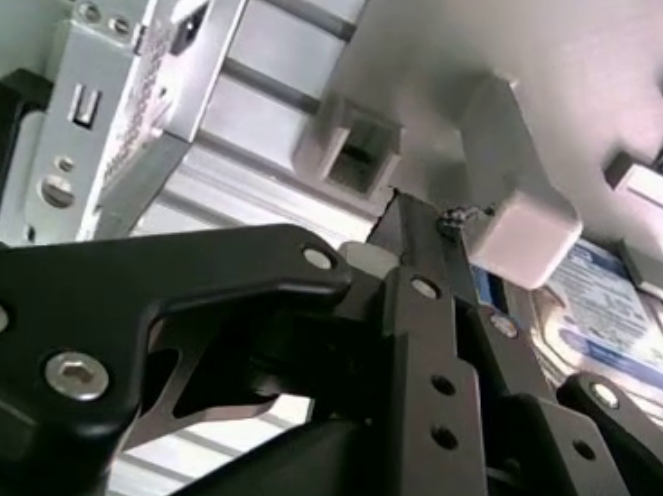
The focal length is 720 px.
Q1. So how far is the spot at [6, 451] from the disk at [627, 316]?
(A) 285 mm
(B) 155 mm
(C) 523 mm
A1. A

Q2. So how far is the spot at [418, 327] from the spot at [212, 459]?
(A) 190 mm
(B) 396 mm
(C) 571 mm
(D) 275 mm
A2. B

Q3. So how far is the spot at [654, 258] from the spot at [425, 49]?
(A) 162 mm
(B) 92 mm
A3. A

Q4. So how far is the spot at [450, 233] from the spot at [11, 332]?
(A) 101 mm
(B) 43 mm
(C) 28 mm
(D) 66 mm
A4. A

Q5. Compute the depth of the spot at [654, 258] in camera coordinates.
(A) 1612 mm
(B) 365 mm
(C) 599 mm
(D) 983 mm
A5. B

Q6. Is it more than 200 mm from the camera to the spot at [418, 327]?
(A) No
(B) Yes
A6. A

